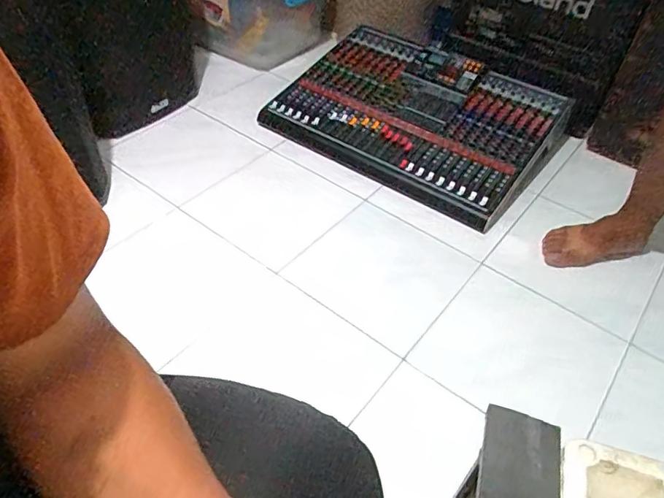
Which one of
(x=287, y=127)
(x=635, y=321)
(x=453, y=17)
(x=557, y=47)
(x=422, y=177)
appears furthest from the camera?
(x=453, y=17)

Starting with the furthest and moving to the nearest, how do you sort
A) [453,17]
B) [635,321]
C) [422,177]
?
[453,17]
[422,177]
[635,321]

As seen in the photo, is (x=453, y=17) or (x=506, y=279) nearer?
(x=506, y=279)

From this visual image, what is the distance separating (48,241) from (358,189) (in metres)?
0.973

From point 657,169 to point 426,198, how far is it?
2.143 ft

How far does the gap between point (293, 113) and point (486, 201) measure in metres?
0.557

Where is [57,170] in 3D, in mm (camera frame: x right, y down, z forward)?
(-169, -48, 313)

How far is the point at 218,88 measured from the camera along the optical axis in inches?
62.63

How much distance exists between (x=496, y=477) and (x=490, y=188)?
2.872ft

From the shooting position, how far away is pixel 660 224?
118.2cm

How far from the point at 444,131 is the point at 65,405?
120.6 cm

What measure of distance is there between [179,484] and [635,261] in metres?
1.121

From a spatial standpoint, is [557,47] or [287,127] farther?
[557,47]

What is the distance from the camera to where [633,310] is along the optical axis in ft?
3.417

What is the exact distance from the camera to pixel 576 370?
3.043 feet

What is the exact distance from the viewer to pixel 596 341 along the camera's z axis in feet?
3.225

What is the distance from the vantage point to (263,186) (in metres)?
1.307

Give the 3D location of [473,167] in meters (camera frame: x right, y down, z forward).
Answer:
(0.344, -0.198, 1.239)

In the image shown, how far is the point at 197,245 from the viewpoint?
108.3 cm

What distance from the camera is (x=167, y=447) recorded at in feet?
1.173

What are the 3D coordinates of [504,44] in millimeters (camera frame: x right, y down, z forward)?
(588, -697, 1734)

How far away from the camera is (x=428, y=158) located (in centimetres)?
126.1
